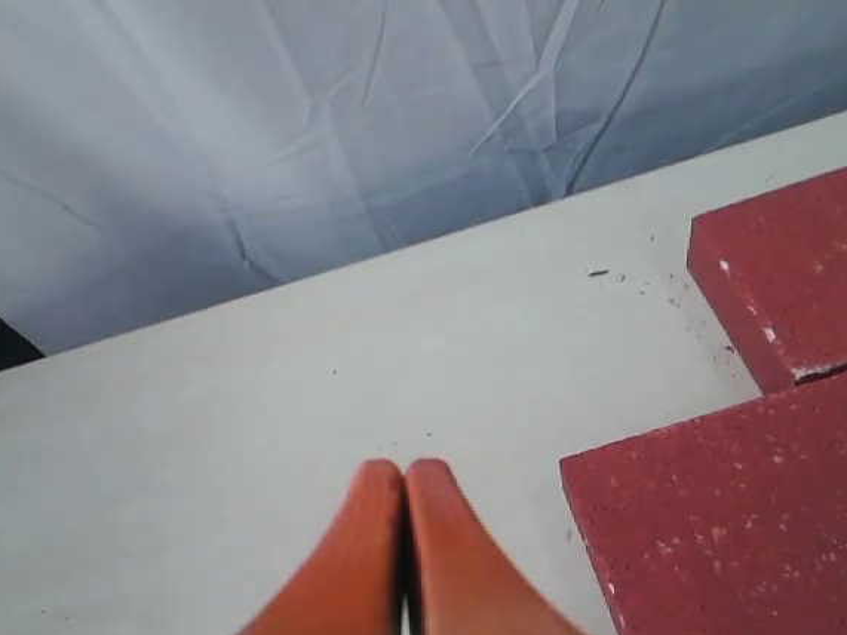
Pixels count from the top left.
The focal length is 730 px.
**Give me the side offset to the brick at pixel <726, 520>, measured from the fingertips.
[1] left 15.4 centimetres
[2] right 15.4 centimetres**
2

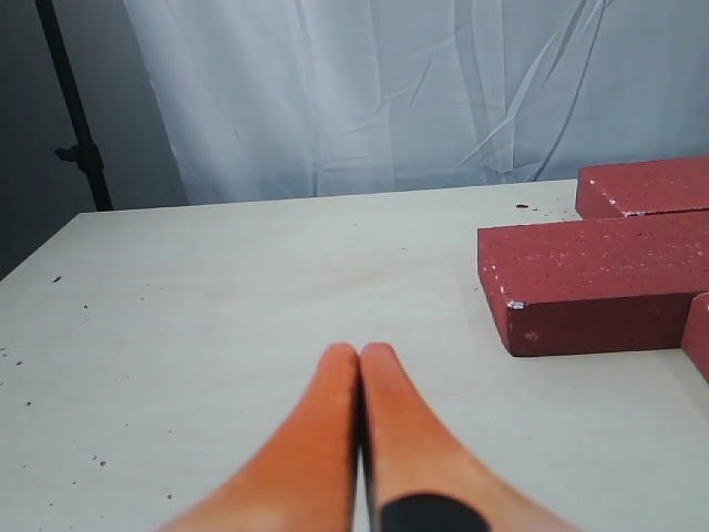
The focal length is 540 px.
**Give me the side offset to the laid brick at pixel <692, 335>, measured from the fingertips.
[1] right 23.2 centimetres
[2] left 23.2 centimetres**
1

